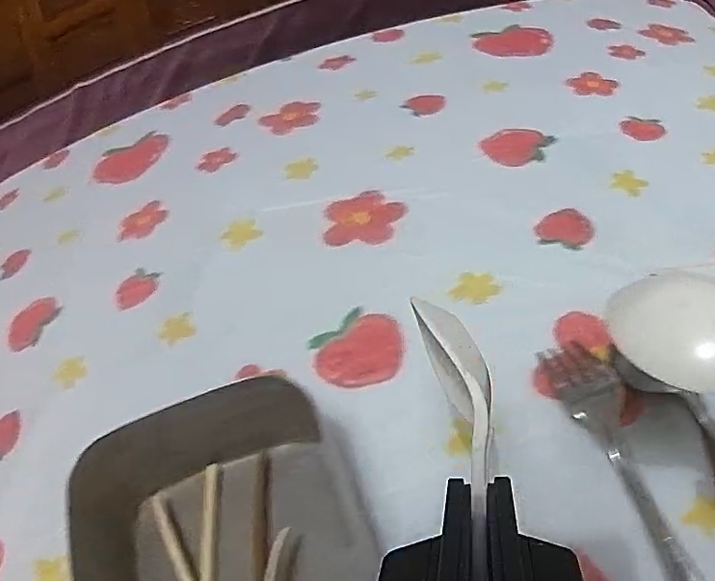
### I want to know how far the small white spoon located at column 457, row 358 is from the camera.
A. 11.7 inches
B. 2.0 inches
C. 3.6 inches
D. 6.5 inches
D

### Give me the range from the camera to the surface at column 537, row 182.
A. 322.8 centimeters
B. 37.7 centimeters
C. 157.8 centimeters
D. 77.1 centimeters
B

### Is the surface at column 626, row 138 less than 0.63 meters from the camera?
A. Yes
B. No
A

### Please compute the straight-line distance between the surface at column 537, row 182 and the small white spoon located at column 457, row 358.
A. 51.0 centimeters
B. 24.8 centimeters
B

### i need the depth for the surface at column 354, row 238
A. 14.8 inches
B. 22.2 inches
A

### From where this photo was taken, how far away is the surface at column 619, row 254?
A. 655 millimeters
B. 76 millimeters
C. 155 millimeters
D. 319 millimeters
D

